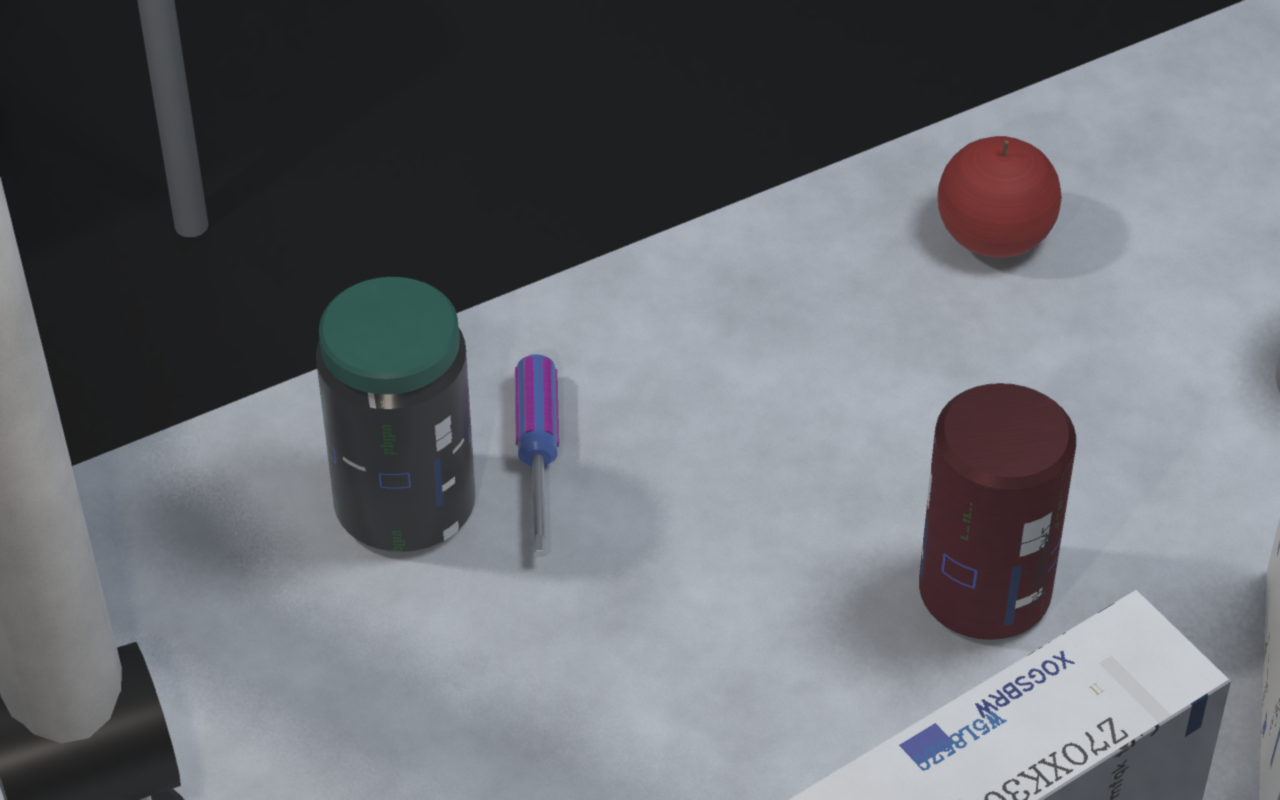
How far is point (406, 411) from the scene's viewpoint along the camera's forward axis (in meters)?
1.441

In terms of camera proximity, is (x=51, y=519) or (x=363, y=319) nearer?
(x=51, y=519)

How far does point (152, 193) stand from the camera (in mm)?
2572

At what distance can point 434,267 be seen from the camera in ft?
8.245

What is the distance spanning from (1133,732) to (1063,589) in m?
0.390

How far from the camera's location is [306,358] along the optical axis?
244.6 cm

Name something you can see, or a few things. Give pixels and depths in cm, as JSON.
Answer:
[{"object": "jar", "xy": [396, 414], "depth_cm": 144.1}, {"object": "can", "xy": [995, 510], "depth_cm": 141.1}]

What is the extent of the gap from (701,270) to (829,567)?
0.215 meters

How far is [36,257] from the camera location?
8.273 ft

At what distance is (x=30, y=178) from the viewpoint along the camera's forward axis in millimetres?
2584

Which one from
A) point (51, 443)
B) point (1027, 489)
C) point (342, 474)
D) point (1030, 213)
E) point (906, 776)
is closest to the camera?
point (906, 776)

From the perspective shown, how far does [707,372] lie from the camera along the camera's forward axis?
1.606m

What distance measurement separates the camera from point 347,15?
272.2 cm

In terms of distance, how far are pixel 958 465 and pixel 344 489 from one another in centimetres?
30.8

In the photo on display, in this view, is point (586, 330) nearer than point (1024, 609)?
No

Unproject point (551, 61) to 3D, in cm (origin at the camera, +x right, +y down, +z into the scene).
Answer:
(-7.8, -29.8, 268.1)

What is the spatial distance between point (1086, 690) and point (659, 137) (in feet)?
5.006

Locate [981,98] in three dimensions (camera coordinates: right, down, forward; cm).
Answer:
(29.7, -26.3, 264.8)
